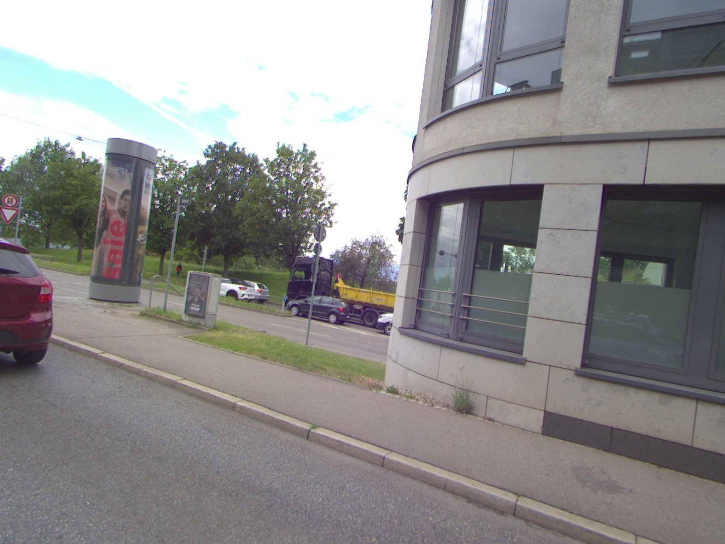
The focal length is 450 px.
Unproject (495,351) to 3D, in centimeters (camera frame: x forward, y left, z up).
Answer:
(556, -166, -95)

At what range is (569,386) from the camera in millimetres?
4939

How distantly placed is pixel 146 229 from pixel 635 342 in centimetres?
1378

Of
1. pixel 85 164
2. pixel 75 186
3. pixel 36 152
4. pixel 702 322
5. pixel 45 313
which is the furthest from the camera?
pixel 36 152

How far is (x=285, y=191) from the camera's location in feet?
104

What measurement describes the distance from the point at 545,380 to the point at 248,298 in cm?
2511

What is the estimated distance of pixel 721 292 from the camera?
4.52m

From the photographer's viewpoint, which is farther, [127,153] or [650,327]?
[127,153]

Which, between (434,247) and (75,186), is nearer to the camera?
(434,247)

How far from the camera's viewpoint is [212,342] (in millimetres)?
8297

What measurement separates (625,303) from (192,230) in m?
38.0

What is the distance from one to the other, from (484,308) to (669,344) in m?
2.05

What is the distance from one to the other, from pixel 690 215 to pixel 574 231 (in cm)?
271

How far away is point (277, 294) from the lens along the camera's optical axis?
4099 cm

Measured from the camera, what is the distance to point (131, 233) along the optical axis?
13.7m

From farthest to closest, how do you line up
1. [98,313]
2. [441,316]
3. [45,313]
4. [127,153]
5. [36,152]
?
1. [36,152]
2. [127,153]
3. [98,313]
4. [441,316]
5. [45,313]

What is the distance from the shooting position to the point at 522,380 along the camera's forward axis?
5.20 meters

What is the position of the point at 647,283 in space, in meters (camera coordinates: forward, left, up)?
(4.86, -3.08, -0.12)

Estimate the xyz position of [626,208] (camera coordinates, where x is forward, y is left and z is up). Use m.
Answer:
(6.65, -3.89, 0.90)

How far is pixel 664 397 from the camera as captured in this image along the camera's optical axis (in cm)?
449

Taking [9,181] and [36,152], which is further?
[36,152]

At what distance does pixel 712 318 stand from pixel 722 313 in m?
0.09

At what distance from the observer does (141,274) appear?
1425cm
